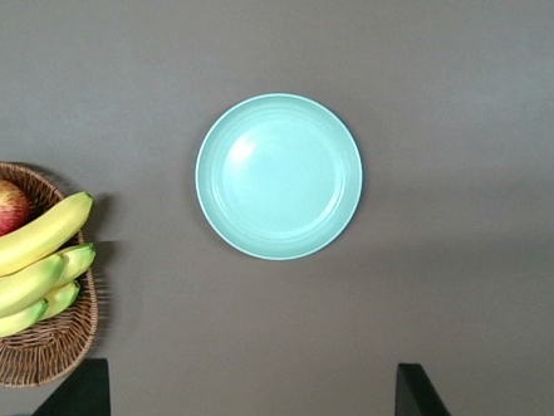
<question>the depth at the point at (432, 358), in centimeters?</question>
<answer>Estimated at 63.4 centimeters.</answer>
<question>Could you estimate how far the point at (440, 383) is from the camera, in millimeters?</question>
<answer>Around 638 millimeters.</answer>
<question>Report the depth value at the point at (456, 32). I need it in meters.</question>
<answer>Around 0.585 meters.</answer>
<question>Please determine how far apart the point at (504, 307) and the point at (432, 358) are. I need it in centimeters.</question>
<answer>Somewhere around 11.5 centimeters.</answer>
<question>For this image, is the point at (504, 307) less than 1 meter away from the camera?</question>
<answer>yes</answer>
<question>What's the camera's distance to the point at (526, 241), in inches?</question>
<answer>It's roughly 24.3 inches from the lens.</answer>
